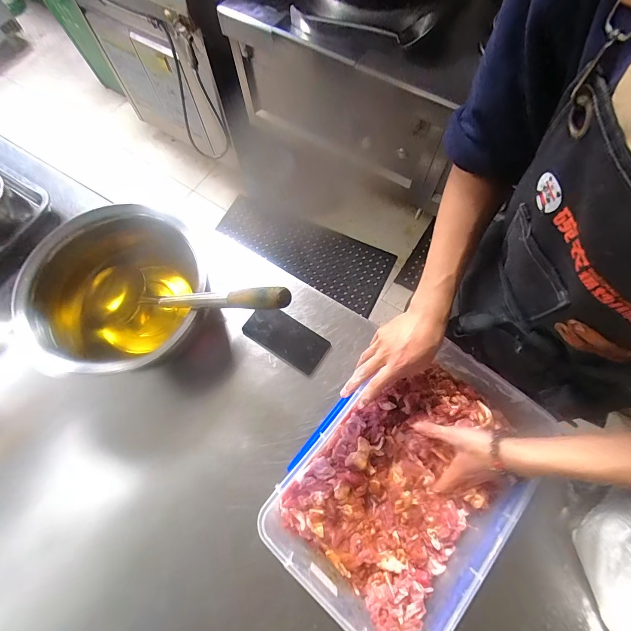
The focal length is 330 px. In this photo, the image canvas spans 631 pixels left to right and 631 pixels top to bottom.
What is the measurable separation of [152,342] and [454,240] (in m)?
0.53

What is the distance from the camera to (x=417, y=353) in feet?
1.45

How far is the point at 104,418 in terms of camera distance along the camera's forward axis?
0.58m

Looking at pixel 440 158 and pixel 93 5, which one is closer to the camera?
pixel 440 158

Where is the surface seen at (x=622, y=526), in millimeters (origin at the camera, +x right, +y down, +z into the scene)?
(407, 279, 434)

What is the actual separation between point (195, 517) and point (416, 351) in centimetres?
44.9

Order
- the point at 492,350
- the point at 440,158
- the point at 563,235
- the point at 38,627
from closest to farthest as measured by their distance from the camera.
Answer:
the point at 563,235 < the point at 492,350 < the point at 38,627 < the point at 440,158

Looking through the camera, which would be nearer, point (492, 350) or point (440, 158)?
point (492, 350)

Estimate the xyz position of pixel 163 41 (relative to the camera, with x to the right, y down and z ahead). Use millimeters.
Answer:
(-769, -1387, 1663)

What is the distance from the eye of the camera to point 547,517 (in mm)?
506

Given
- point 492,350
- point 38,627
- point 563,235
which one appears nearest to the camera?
point 563,235

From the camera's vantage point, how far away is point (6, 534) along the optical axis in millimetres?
555

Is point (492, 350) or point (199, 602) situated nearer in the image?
point (492, 350)

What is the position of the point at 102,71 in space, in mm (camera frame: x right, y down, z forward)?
(-1367, -1565, 2104)

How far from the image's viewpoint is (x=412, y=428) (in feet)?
1.62

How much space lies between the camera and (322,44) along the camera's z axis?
805 mm

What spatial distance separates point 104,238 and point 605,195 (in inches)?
26.06

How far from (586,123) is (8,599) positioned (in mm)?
949

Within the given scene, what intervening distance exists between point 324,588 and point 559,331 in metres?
0.41

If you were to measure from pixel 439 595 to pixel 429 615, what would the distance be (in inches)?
0.97

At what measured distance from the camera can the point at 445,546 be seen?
0.46 metres

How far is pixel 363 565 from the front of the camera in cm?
44.7

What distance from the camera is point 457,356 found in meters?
0.49
